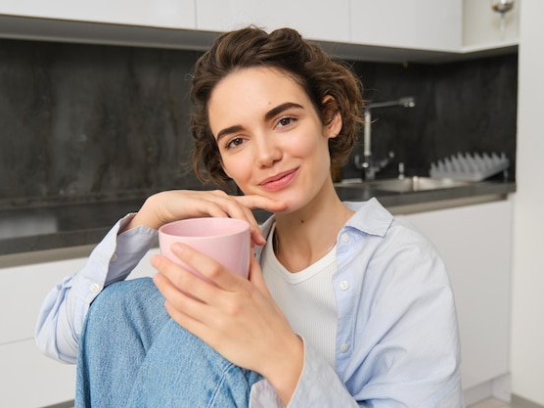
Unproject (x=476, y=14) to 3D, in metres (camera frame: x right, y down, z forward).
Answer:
(0.90, -0.84, 2.41)

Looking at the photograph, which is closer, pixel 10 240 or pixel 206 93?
pixel 206 93

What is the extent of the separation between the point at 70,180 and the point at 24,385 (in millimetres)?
799

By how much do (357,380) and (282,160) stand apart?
35 cm

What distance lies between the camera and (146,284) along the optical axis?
65cm

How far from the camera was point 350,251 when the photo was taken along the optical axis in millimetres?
881

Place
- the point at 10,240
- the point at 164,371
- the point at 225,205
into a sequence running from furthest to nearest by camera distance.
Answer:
the point at 10,240 > the point at 225,205 > the point at 164,371

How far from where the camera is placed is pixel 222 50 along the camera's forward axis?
92 centimetres

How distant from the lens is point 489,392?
7.58ft

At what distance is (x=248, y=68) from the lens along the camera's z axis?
0.91m

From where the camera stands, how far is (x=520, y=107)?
6.80 ft

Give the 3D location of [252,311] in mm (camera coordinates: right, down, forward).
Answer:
(-19, 109, 546)

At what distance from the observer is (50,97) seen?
72.9 inches

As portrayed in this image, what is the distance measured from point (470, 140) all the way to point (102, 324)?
2394 mm

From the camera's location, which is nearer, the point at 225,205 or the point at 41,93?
the point at 225,205

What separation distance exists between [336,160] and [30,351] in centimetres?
89

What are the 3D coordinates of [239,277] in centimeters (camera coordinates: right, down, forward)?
(-3, 7, 54)

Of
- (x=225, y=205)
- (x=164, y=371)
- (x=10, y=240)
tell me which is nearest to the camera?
(x=164, y=371)

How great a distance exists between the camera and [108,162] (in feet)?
6.51

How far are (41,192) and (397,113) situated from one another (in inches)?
67.8

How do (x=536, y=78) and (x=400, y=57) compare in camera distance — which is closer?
(x=536, y=78)

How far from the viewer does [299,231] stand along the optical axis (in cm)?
101

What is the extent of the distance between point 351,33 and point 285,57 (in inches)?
46.0
